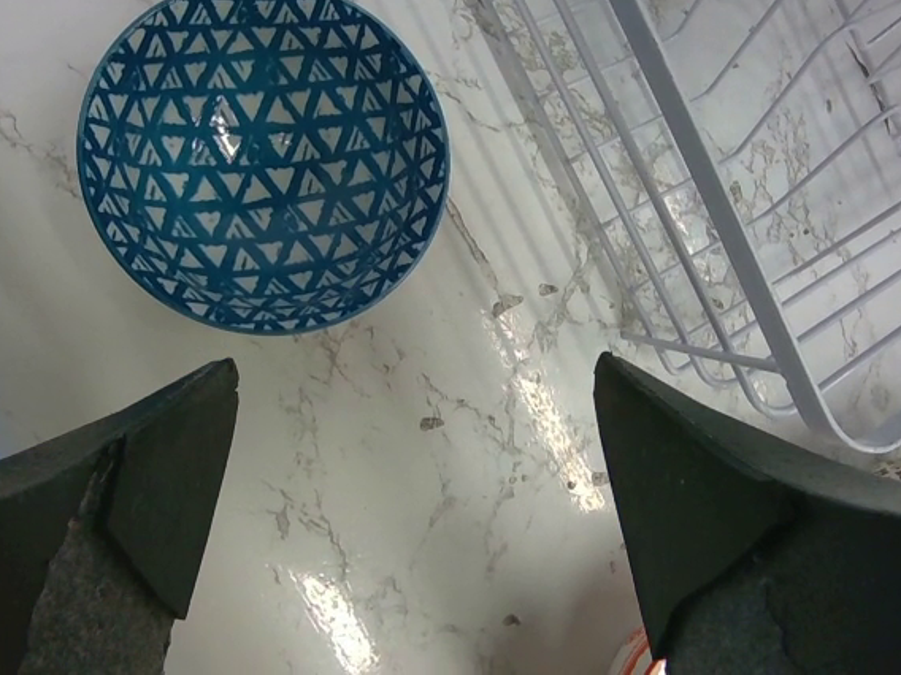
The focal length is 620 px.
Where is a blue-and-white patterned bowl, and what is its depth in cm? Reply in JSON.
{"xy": [265, 152], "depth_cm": 24.7}
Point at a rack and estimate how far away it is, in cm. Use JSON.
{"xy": [697, 152], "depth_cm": 17.2}
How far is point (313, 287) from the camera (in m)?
0.232
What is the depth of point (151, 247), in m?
0.206
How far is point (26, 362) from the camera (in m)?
0.232
